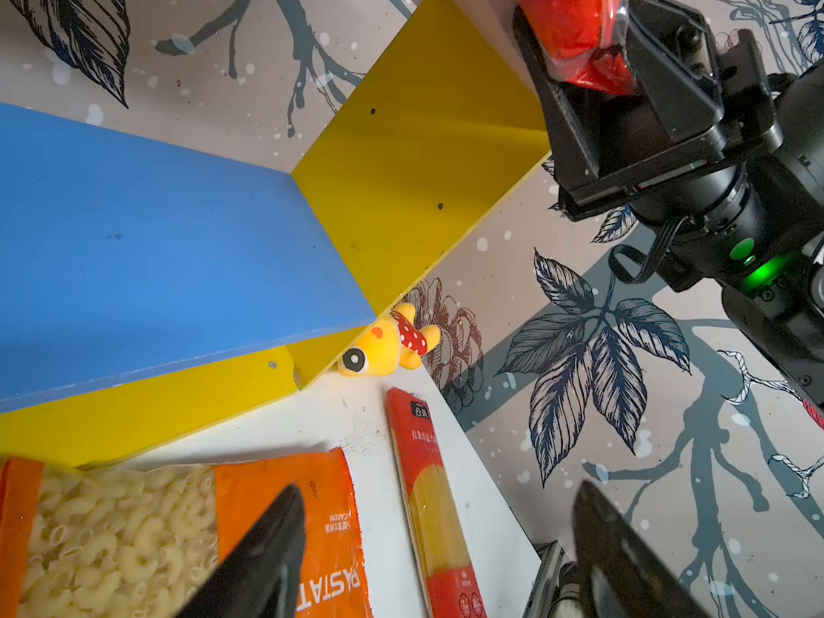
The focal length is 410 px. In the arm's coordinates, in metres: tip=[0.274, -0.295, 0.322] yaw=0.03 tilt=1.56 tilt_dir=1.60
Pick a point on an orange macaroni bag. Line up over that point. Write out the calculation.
Orange macaroni bag: pixel (105, 546)
Where the gripper would land: below the picture
Gap right in the picture ≈ -0.029 m
Gap up in the picture ≈ 0.094 m
Picture right, in the arm's axes = (cos(yaw), sin(yaw)) = (cos(0.03), sin(0.03)) = (1.000, 0.030)
Picture up, in the arm's axes = (-sin(yaw), cos(yaw)) = (-0.030, 1.000)
Move = gap right × picture right + gap up × picture up = -0.029 × (1.000, 0.030) + 0.094 × (-0.030, 1.000) = (-0.032, 0.093) m
Goal = tip + move = (0.274, -0.295) + (-0.032, 0.093) = (0.242, -0.202) m
Length of the move = √((-0.032)² + 0.093²) = 0.098 m
Lined up before moving (within 0.02 m)? 0.098 ≥ 0.02, so no
